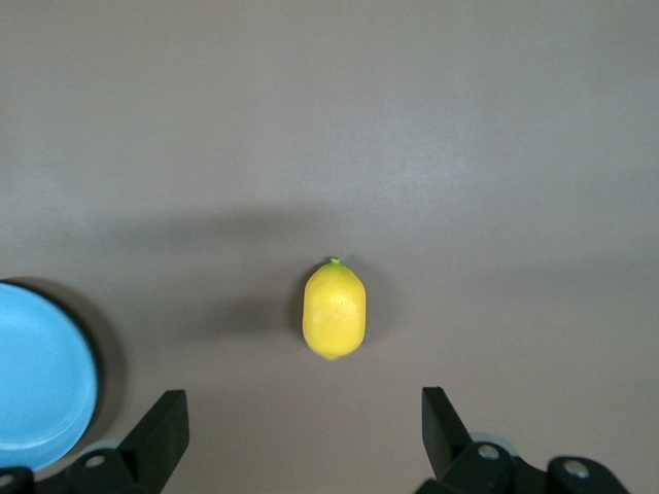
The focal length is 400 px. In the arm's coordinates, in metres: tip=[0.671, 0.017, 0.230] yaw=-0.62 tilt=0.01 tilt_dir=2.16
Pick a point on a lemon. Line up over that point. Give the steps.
Lemon: at (335, 293)
Going straight down, the gripper lands at: (319, 292)
Error right in the image ≈ 0.014 m
Error up in the image ≈ -0.001 m
Image right, in the arm's axes = (cos(yaw), sin(yaw)) = (cos(-0.62), sin(-0.62)) = (0.814, -0.581)
Image up, in the arm's axes = (-sin(yaw), cos(yaw)) = (0.581, 0.814)
Move = error right × image right + error up × image up = 0.014 × (0.814, -0.581) + (-0.001) × (0.581, 0.814) = (0.011, -0.009) m
Target = tip + move = (0.671, 0.017) + (0.011, -0.009) = (0.682, 0.008) m
Length of the move = √(0.011² + (-0.009)²) = 0.014 m
Lined up before moving (within 0.02 m)? 0.014 < 0.02, so yes
